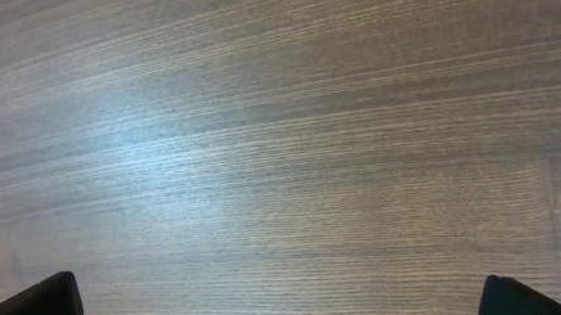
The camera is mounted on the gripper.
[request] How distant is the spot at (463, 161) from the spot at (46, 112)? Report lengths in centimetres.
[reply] 34.9
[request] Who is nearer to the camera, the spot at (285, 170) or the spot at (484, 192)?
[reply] spot at (484, 192)
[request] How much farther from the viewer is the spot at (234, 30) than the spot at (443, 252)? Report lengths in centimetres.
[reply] 4.3
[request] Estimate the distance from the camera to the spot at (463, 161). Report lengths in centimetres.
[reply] 26.3
